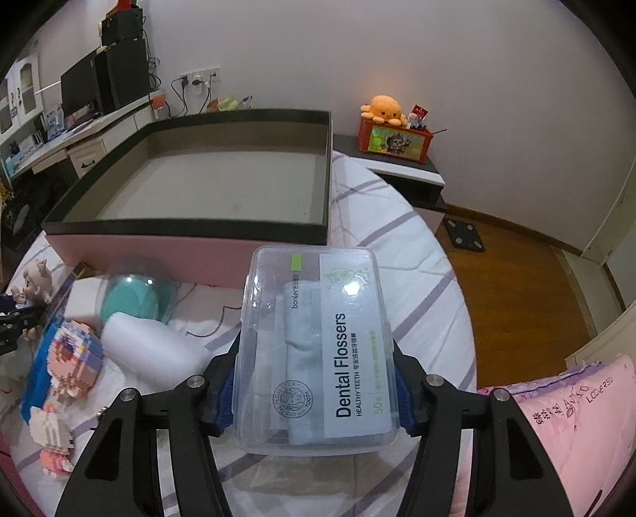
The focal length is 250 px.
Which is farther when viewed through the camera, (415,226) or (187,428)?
(415,226)

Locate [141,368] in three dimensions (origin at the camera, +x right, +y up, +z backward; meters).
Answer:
(-0.074, -0.041, -0.080)

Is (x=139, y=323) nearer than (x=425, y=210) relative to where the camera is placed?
Yes

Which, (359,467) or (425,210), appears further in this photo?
(425,210)

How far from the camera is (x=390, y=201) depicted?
230 mm

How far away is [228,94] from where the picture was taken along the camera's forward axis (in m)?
0.963

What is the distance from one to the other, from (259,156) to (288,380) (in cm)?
27.4

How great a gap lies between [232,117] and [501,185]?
5.490 ft

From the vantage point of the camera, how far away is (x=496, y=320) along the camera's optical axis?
953 mm

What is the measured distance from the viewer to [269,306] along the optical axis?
0.094 metres

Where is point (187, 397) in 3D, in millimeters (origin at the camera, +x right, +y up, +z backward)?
(-40, -40, -64)

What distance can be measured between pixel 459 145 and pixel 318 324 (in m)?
1.474

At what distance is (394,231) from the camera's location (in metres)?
0.203

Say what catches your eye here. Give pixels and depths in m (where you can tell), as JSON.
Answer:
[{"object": "clear dental flosser box", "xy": [313, 350]}, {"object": "white hair dryer", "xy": [151, 350], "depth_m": 0.087}, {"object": "nightstand", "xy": [402, 170], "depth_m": 0.927}]

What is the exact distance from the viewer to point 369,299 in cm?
9.7

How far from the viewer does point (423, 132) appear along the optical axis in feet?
2.918

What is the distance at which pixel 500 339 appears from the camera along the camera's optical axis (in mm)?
890

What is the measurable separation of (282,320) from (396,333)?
0.085m
